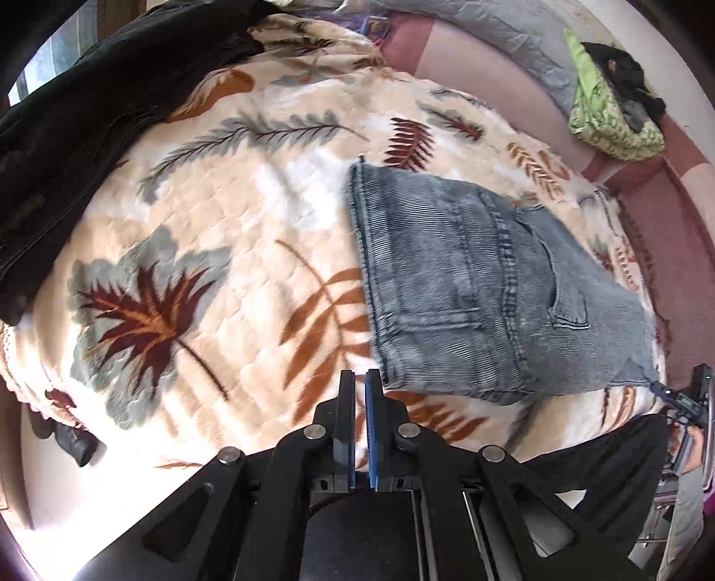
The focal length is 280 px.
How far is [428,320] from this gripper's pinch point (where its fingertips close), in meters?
0.056

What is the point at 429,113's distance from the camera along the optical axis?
351mm

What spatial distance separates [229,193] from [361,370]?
161mm

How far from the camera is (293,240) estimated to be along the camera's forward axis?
0.590 ft

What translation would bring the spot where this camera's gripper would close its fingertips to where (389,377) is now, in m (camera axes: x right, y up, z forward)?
(0.018, -0.002, 0.011)

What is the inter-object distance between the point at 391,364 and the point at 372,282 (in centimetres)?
5.2

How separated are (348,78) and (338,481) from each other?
1.441 feet

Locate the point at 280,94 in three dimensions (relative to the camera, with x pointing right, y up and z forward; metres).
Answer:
(-0.094, 0.261, 0.253)

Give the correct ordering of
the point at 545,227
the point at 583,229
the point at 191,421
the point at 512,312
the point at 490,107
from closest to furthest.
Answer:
the point at 191,421 < the point at 512,312 < the point at 545,227 < the point at 583,229 < the point at 490,107

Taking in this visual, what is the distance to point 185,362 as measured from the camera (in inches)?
5.35

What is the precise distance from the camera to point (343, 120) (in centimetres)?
24.6

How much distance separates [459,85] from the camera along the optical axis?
1.546 feet

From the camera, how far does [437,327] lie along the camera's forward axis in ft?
0.504

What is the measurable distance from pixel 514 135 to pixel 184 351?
26.63 inches

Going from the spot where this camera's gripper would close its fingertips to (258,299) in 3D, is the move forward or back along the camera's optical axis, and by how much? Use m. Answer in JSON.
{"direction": "forward", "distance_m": 0.029}

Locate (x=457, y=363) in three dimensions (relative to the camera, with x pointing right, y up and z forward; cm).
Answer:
(5.6, -3.1, 14.2)

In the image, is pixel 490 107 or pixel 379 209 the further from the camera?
pixel 490 107

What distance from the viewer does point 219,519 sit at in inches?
1.64

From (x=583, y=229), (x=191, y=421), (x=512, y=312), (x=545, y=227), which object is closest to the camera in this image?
(x=191, y=421)

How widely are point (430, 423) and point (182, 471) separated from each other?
0.552ft

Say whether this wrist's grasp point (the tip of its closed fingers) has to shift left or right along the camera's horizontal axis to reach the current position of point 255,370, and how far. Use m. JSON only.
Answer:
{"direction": "left", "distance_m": 0.058}

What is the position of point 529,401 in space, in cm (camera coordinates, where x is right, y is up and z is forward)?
(15.5, -8.4, 20.0)

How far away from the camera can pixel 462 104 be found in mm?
423

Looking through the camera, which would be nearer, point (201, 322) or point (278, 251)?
point (201, 322)

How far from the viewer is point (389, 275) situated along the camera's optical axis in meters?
0.166

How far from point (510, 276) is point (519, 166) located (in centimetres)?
35.2
